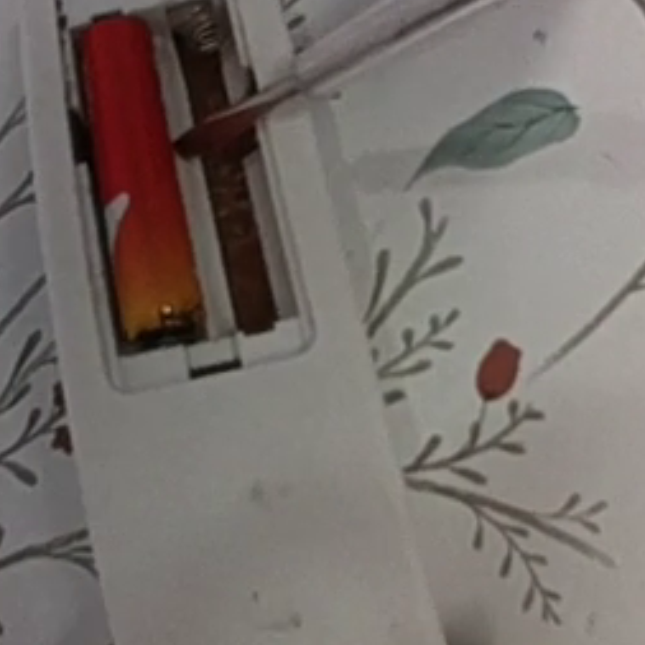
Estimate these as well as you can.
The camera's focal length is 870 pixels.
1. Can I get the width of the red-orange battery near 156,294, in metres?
0.010 metres.
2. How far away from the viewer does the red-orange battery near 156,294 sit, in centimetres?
9.9 centimetres.
